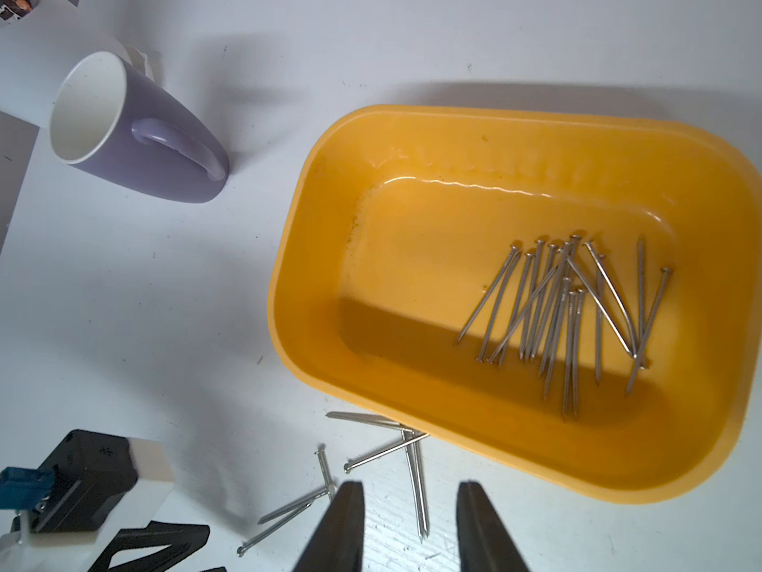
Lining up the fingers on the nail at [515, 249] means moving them 7.0 centimeters to the right and 0.4 centimeters up.
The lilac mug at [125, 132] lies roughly 28.7 centimeters from the fingertips.
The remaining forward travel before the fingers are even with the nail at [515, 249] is 16.7 centimeters.
